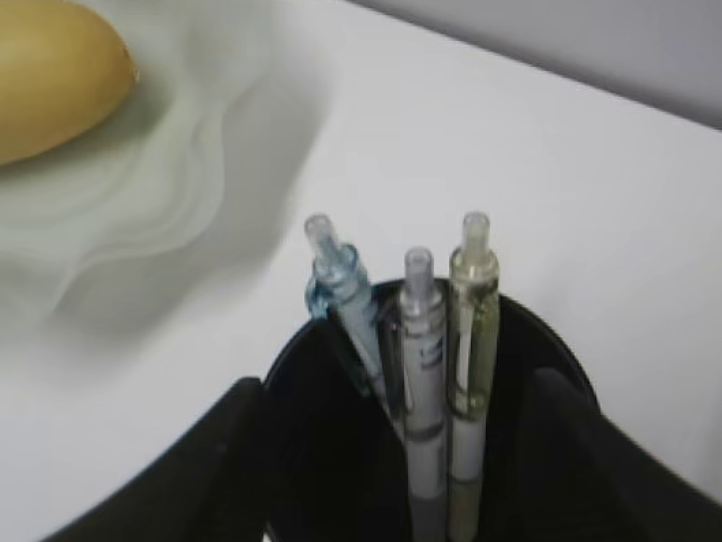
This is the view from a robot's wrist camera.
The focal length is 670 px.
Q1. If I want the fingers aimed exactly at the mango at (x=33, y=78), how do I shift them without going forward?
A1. That's 0.131 m left and 0.039 m up.

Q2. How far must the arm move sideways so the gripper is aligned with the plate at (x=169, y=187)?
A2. 0.090 m left, approximately.

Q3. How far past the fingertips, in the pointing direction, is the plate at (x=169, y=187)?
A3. Around 0.171 m forward.

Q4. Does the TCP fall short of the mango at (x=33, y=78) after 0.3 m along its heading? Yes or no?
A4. No.

